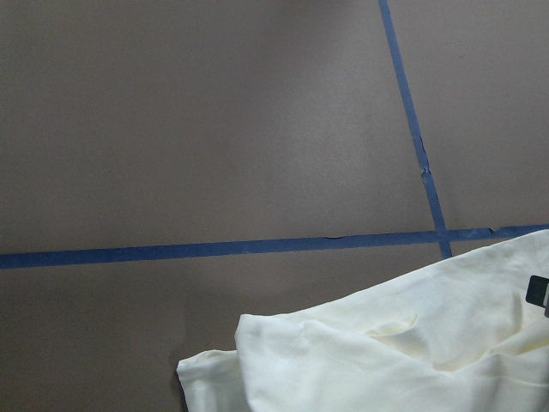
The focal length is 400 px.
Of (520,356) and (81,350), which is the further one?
(520,356)

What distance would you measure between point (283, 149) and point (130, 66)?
0.147m

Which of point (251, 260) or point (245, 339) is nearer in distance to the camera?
point (245, 339)

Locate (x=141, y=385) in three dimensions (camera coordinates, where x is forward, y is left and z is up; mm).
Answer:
(258, 87, -115)

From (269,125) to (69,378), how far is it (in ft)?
0.771

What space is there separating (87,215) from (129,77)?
12.3cm

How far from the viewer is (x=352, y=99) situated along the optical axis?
365 mm

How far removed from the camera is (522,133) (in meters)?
0.388

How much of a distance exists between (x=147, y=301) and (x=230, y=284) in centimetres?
5.8

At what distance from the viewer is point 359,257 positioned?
1.031ft

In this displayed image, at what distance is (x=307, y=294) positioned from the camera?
0.297m

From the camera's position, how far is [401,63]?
38.9 centimetres

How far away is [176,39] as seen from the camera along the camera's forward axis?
13.91 inches

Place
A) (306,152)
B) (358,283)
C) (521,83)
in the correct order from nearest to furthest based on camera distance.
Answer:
(358,283) < (306,152) < (521,83)

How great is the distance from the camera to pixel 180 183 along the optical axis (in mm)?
309

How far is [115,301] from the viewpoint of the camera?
0.893 feet

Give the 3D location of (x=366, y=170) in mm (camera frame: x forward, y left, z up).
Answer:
(342, -79, 33)

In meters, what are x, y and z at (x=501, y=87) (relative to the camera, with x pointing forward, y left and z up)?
(0.403, -0.229, 0.122)

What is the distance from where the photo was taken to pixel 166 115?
12.86 inches

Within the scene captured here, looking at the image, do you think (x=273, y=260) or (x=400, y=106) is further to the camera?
(x=400, y=106)

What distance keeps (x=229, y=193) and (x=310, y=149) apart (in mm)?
80

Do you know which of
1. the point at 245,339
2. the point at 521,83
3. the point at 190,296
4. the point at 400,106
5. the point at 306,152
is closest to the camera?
the point at 245,339

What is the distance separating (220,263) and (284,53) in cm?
20.4
